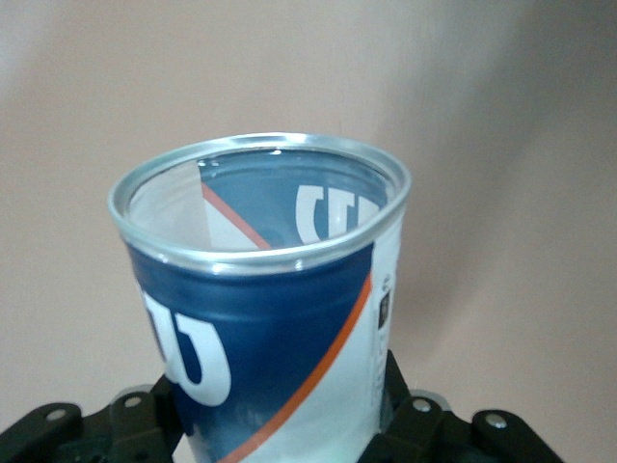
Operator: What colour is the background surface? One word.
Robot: Beige
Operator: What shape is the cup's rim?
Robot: Round
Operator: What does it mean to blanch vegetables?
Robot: Boil briefly, then chill quickly
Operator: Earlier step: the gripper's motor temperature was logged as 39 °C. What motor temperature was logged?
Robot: The logged motor temperature was 39 °C.
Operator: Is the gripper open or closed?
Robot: Partly open, around a cup
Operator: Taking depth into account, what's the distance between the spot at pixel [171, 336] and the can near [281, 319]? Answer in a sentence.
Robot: Between the spot at pixel [171, 336] and the can near [281, 319], the distance is 2.9 centimeters.
